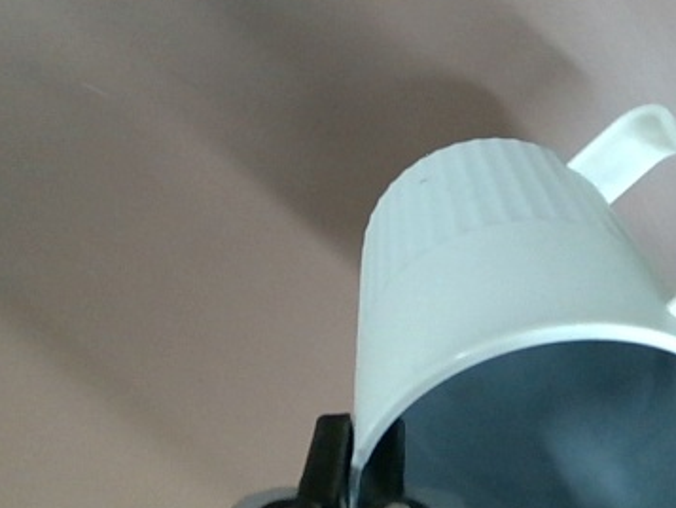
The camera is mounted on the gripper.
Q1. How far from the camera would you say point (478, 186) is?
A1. 16.3 cm

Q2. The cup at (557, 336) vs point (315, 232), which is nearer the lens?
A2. the cup at (557, 336)

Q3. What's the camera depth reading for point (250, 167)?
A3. 30.2 cm

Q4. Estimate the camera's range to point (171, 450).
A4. 35.2 cm

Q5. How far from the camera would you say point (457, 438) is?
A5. 19.4 cm

